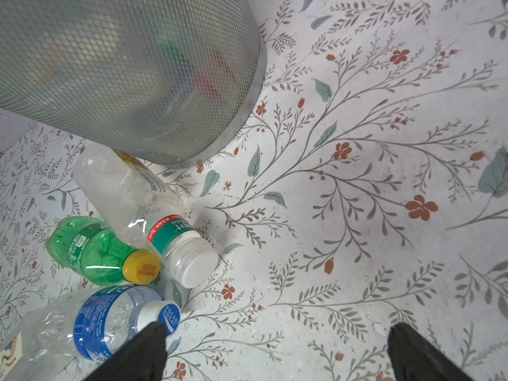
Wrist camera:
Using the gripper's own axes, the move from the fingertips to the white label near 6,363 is 12 inches to the left, 7 inches down and 4 inches forward.
